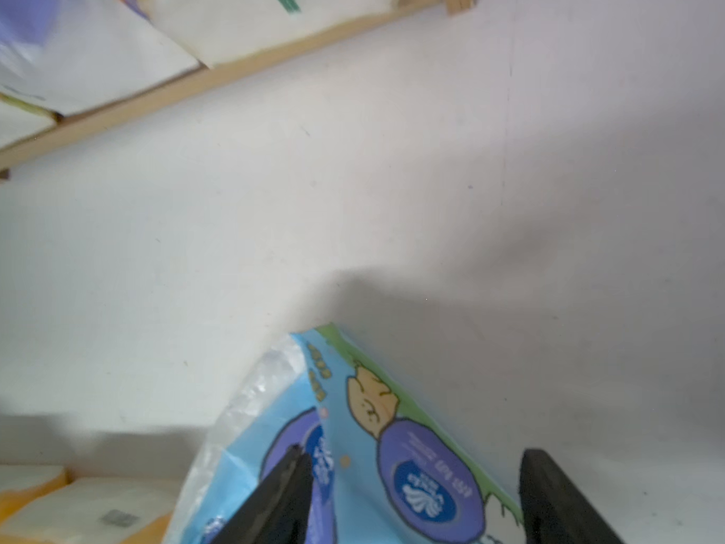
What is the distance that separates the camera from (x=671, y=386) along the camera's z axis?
0.113m

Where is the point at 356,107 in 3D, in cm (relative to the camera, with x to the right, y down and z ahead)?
(-0.2, -7.0, 16.2)

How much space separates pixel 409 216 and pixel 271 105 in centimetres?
8.9

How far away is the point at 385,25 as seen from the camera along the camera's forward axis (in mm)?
157

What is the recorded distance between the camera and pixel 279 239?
0.580 feet

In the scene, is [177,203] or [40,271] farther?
[40,271]

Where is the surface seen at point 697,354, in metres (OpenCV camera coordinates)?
(0.118, 0.027, 0.110)

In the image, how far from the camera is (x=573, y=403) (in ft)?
0.414

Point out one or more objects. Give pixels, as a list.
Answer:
- glossy light blue tissue pack [393,501]

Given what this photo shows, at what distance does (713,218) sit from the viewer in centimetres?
10.8

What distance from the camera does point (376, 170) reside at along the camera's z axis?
0.516 ft

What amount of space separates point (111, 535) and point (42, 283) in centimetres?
15.5

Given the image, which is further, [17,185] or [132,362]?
[17,185]

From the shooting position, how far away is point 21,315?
0.254m

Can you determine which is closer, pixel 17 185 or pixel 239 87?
pixel 239 87

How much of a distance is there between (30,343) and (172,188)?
140 millimetres

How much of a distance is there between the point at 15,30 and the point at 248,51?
0.285 feet

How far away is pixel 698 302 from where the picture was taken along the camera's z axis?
0.110 m
